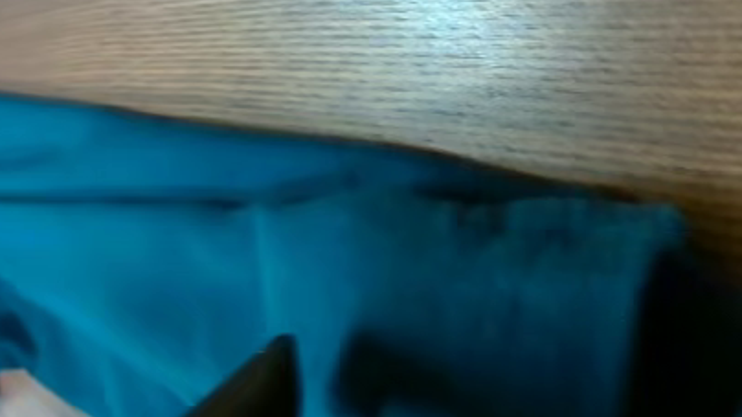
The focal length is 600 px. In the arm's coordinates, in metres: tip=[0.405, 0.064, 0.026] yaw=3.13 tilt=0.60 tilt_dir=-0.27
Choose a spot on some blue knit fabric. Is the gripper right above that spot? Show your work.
Blue knit fabric: pixel (109, 243)
Where the gripper would land: (454, 362)
Offset right in the picture ≈ -0.160 m
Offset up in the picture ≈ -0.031 m (measured parallel to the ground, though from here the point appears above the landing spot)
Picture right, in the arm's axes = (cos(yaw), sin(yaw)) = (cos(3.13), sin(3.13)) = (-1.000, 0.012)
Picture up, in the arm's axes = (-sin(yaw), cos(yaw)) = (-0.012, -1.000)
Move = offset right × picture right + offset up × picture up = -0.160 × (-1.000, 0.012) + (-0.031) × (-0.012, -1.000) = (0.160, 0.029) m
New position = tip + move = (0.405, 0.064) + (0.160, 0.029) = (0.565, 0.093) m
Length of the move = √(0.160² + 0.029²) = 0.163 m
Lined up (within 0.02 m)? 0.163 ≥ 0.02, so no
